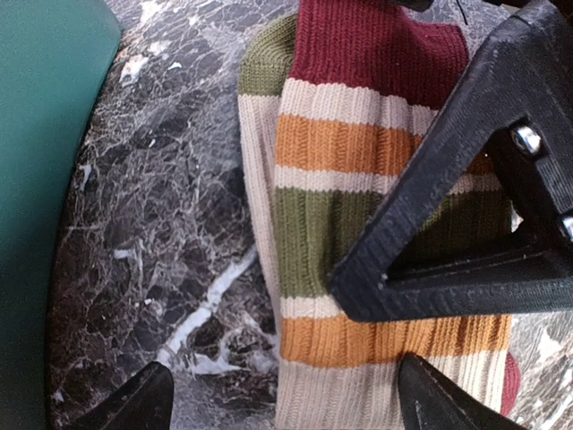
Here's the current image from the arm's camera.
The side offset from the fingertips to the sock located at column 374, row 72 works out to 2.9cm right.
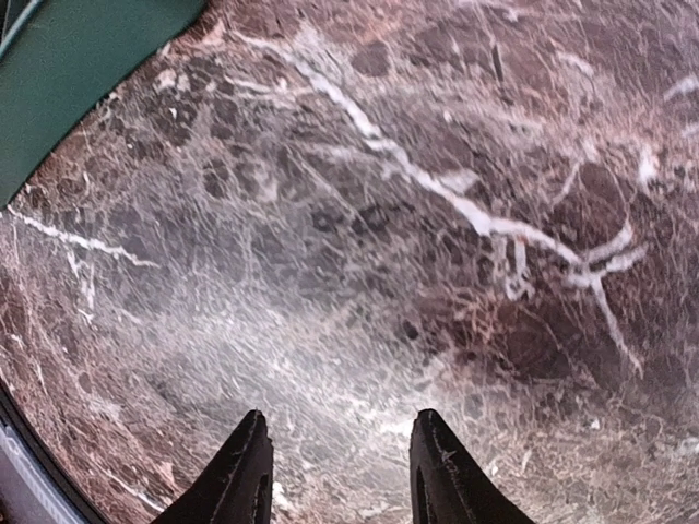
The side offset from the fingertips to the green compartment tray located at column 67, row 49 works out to 12.0cm left.
